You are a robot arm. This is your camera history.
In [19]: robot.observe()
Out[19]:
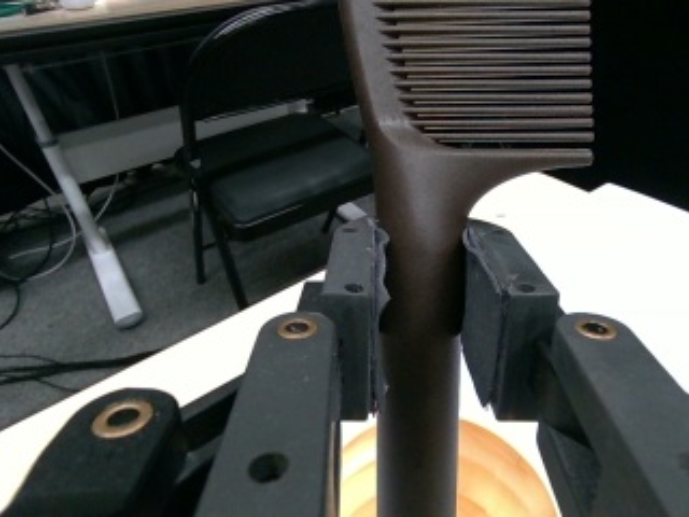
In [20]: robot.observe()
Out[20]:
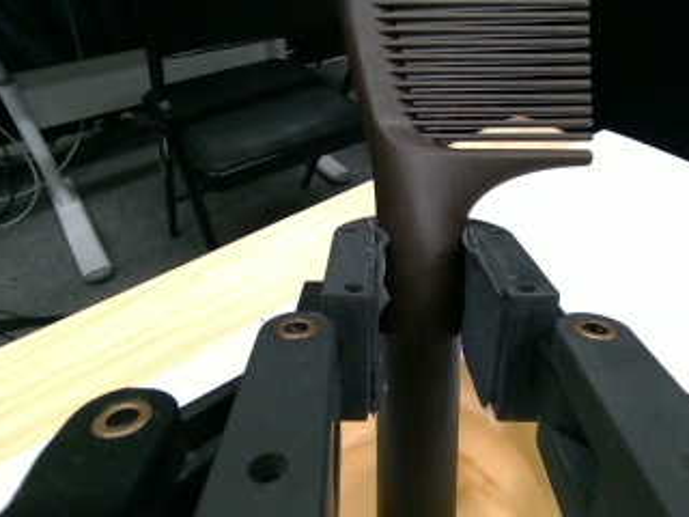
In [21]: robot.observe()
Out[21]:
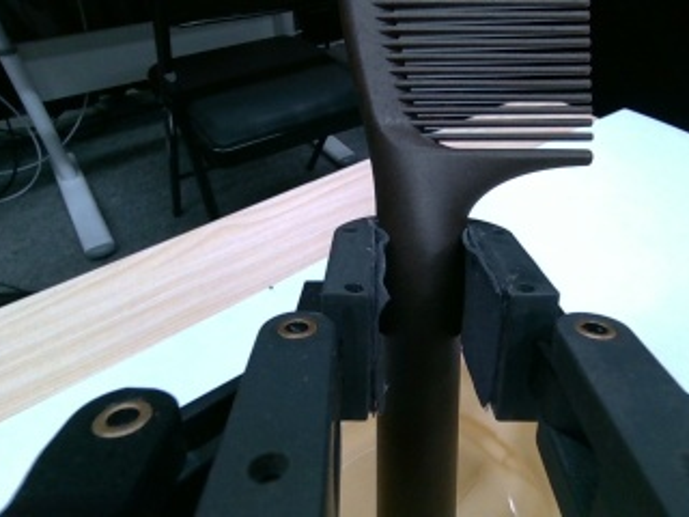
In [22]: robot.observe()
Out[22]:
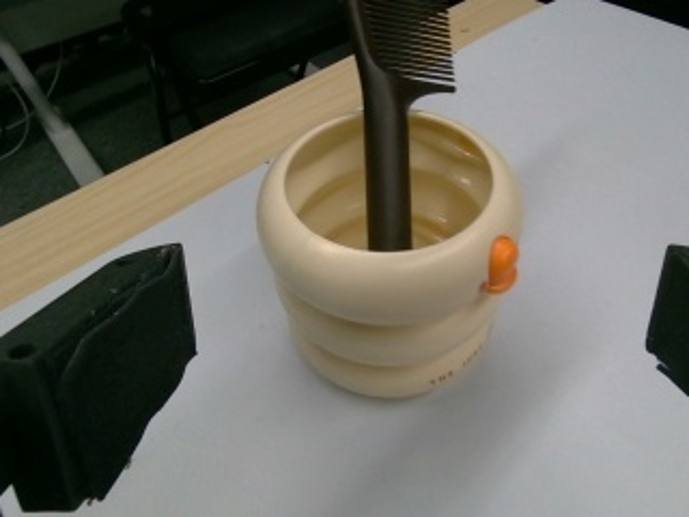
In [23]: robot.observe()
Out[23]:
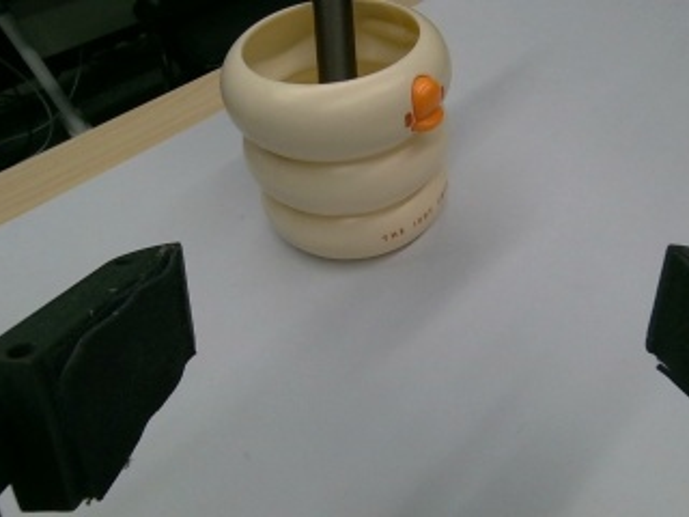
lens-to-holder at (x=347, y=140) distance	0.186 meters
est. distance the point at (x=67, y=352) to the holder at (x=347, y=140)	0.140 meters
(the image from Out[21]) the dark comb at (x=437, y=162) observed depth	0.097 meters
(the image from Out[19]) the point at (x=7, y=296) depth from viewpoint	1.453 meters
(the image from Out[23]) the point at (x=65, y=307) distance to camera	0.072 meters
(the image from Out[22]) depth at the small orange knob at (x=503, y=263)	0.154 meters
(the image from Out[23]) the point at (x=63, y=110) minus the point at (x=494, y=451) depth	1.299 meters
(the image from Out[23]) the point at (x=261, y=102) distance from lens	0.189 meters
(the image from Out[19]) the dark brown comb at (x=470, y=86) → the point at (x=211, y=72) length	0.740 meters
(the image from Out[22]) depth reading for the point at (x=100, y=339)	0.070 meters
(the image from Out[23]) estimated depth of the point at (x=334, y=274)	0.244 meters
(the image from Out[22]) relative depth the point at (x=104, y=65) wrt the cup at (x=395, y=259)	1.614 meters
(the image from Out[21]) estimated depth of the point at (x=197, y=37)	1.166 meters
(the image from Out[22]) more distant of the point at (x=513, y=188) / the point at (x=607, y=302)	the point at (x=607, y=302)
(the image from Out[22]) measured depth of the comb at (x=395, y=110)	0.184 meters
